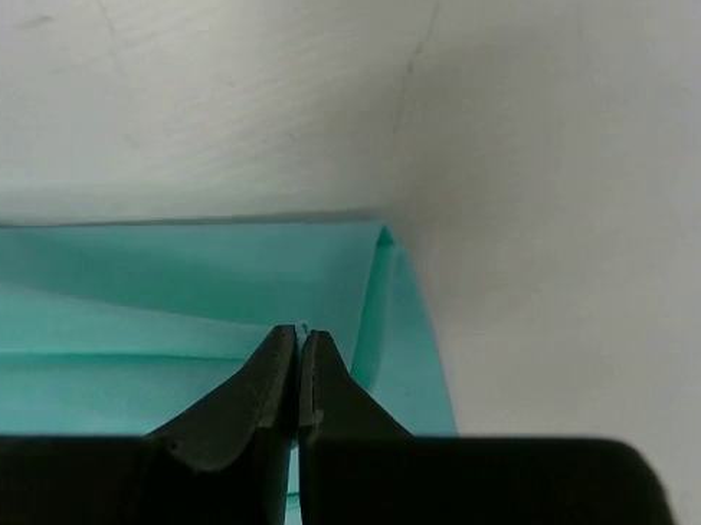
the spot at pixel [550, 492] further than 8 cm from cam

No

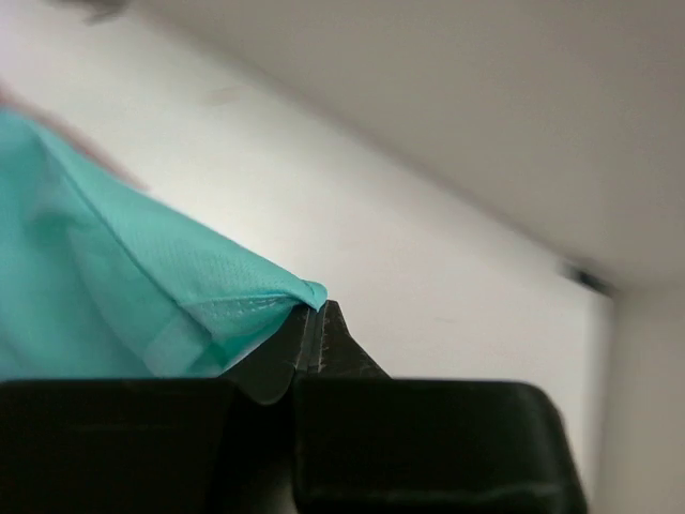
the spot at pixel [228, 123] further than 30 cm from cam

Yes

